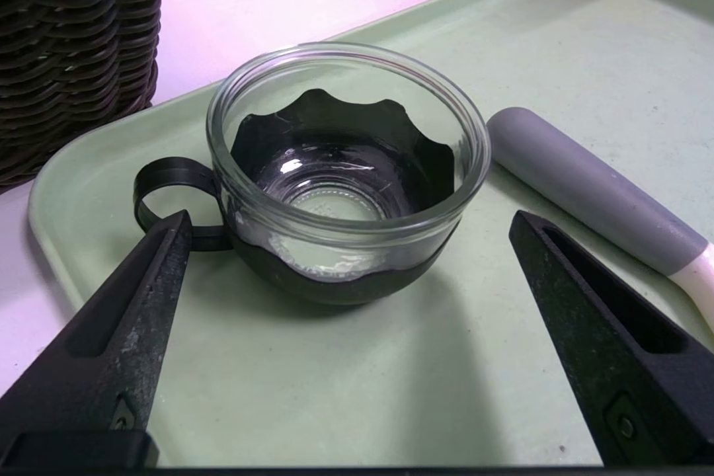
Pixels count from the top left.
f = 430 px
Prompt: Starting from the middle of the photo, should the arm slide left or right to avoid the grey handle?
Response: left

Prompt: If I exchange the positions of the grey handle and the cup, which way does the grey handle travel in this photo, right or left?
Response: left

